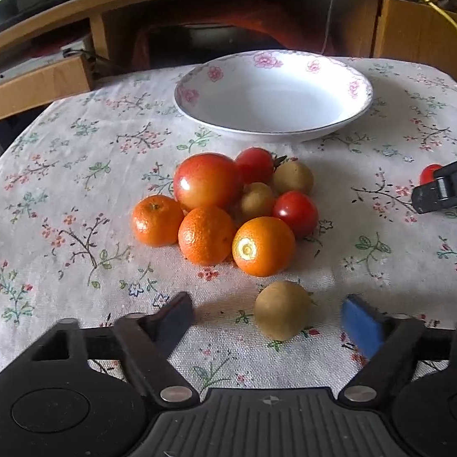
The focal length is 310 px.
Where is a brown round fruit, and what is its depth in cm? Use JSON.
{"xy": [281, 315], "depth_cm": 13.8}
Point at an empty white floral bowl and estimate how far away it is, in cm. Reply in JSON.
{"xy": [187, 94], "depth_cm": 26.5}
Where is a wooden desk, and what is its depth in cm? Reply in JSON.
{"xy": [63, 18], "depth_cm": 27.0}
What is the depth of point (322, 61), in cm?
30.3
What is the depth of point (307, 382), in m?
0.14
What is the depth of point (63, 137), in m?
0.27
